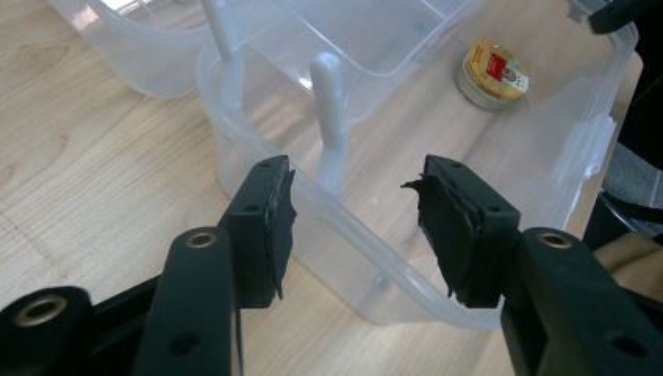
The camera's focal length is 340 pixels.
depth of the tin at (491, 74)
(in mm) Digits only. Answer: 328
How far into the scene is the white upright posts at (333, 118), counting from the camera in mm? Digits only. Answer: 124
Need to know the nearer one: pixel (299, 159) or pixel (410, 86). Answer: pixel (299, 159)
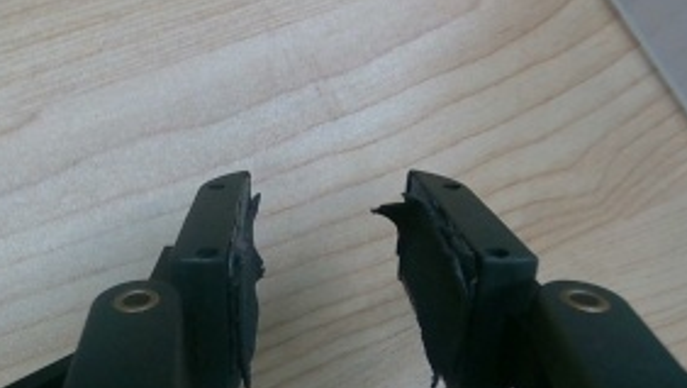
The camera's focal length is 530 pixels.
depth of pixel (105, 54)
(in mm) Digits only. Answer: 134
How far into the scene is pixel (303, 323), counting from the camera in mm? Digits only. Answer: 122
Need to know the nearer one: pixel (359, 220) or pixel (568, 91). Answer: pixel (359, 220)
